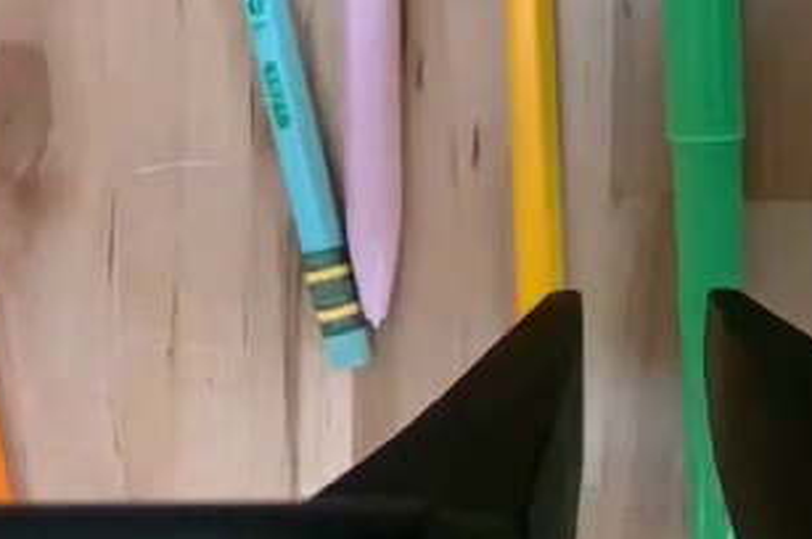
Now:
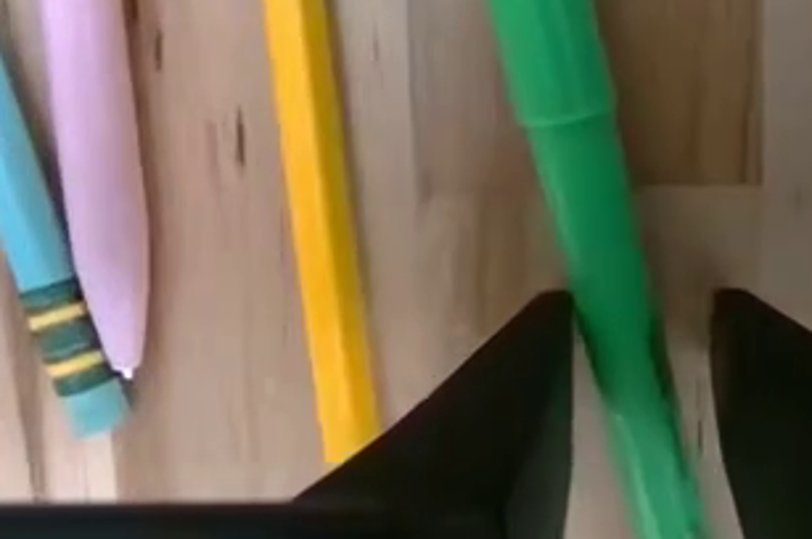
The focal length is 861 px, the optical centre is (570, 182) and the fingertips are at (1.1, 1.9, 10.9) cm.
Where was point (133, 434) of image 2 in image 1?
[370, 373]
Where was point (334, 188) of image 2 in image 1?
[550, 188]
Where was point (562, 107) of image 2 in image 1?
[704, 128]
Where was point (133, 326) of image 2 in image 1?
[383, 286]
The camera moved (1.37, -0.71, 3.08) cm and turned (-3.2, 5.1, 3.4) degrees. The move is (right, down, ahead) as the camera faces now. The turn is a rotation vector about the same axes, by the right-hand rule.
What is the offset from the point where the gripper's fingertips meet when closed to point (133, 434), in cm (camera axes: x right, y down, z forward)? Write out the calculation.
Same point in image 1: (370, 373)
Lens distortion: small
Without the rotation = (370, 373) rotated by (3.2, -5.1, -3.4) degrees = (301, 341)
Disparity in x = 301 − 133 = 168 px
Pixels from centre = 301 − 570 = -269 px
Depth = (focal length × move right − pixels from centre × move ahead) ÷ disparity = (861 × 1.37 − (-269) × 3.08) ÷ 168 = (1179.57 − (-828.52)) ÷ 168 = 2008.09 ÷ 168 = 12.0 cm
Right of the camera = (x − centre x) × depth ÷ focal length = (133 − 570) × 12.0 ÷ 861 = -6.1 cm
Down from the camera = (y − centre y) × depth ÷ focal length = (434 − 182) × 12.0 ÷ 861 = 3.5 cm
From the fingertips = (right, down, depth) − fingertips = (-6.1, 3.5, 12.0) − (1.1, 1.9, 10.9) = (-7.2, 1.6, 1.1) cm
Is that point where the fingertips would close? no
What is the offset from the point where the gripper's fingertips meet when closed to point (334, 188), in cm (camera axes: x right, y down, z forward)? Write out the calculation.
Same point in image 1: (550, 188)
Lens distortion: small
Without the rotation = (550, 188) rotated by (3.2, -5.1, -3.4) degrees = (472, 143)
Disparity in x = 472 − 334 = 138 px
Pixels from centre = 472 − 570 = -98 px
Depth = (focal length × move right − pixels from centre × move ahead) ÷ disparity = (861 × 1.37 − (-98) × 3.08) ÷ 138 = (1179.57 − (-301.84)) ÷ 138 = 1481.41 ÷ 138 = 10.7 cm
Right of the camera = (x − centre x) × depth ÷ focal length = (334 − 570) × 10.7 ÷ 861 = -2.9 cm
Down from the camera = (y − centre y) × depth ÷ focal length = (188 − 182) × 10.7 ÷ 861 = 0.1 cm
From the fingertips = (right, down, depth) − fingertips = (-2.9, 0.1, 10.7) − (1.1, 1.9, 10.9) = (-4.0, -1.8, -0.2) cm
Is that point where the fingertips would close? maybe
